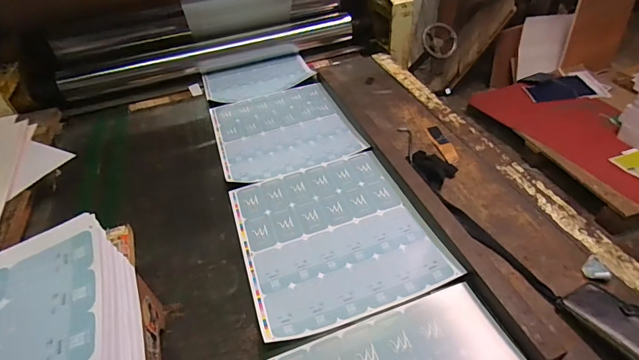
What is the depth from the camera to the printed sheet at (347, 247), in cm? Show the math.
Opposite edges: (259, 330), (465, 269)
True size across the view ≈ 43.3 cm
Apparent size = √((465 - 259)² + (330 - 269)²) = 215 px
Focal length ≈ 370 px
Distance = focal length · true size / apparent size = 370 · 43.3 / 215 = 74.5 cm
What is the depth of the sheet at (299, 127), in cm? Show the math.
Opposite edges: (225, 179), (368, 143)
True size across the view ≈ 41.3 cm
Apparent size = √((368 - 225)² + (179 - 143)²) = 147 px
Distance = focal length · true size / apparent size = 370 · 41.3 / 147 = 104.0 cm
